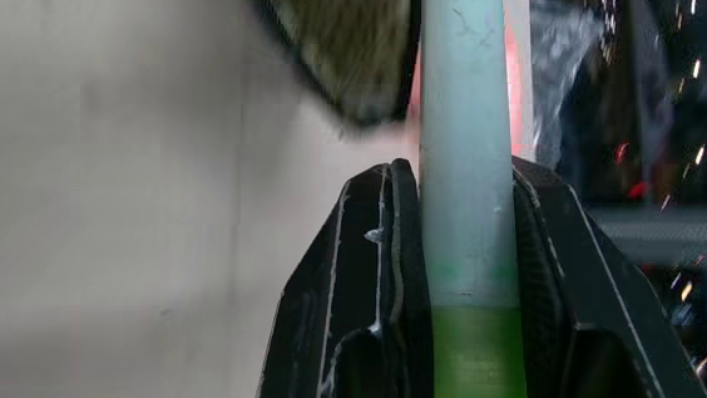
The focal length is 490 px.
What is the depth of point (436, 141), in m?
0.082
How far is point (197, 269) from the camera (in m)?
0.199
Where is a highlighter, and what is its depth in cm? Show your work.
Location: (464, 87)
Endpoints: (421, 169), (511, 163)
Size in pixels = √((511 - 421)² + (169 - 163)²) = 90 px
Physical size ≈ 1.5 cm
Depth = focal length × physical size / size in pixels = 490 × 1.5 / 90 = 8.2 cm
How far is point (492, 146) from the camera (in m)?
0.081
